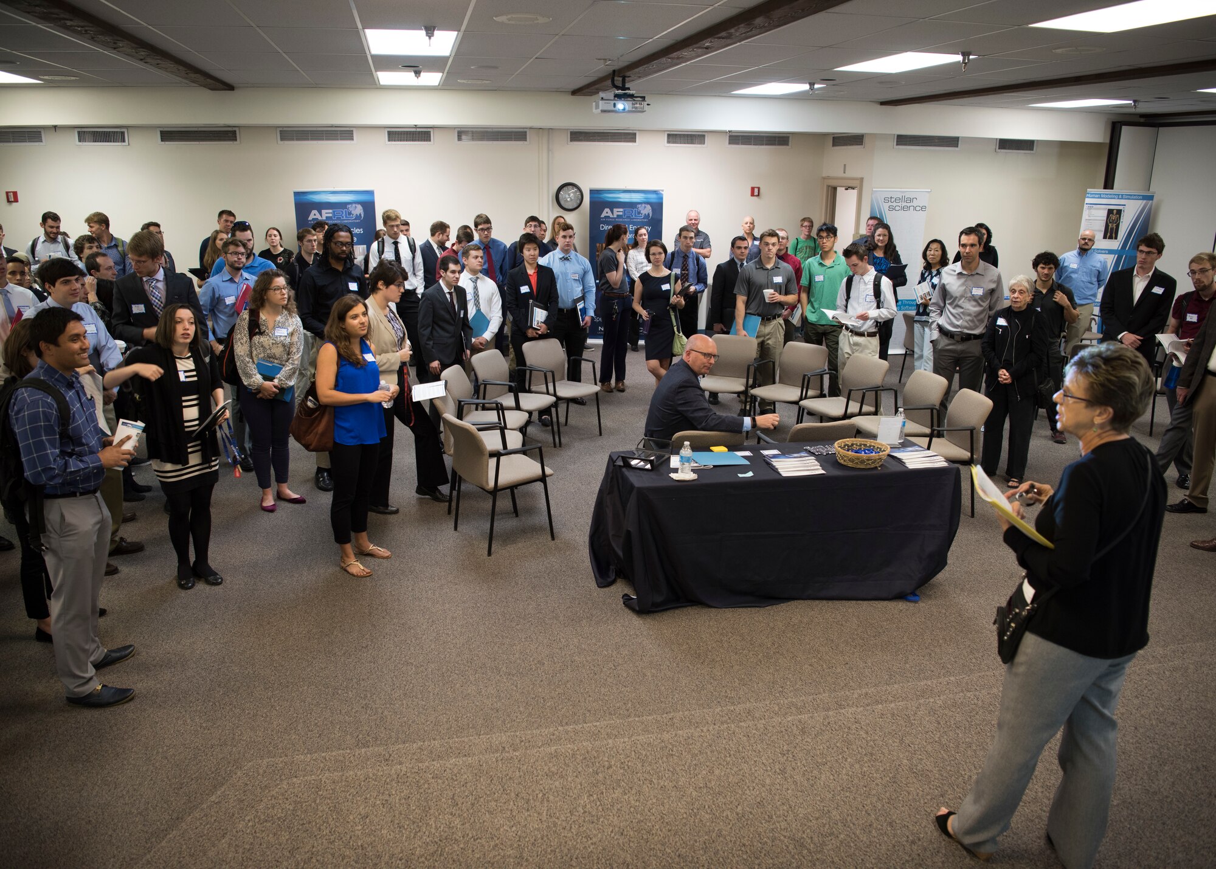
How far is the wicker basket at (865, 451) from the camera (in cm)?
412.9
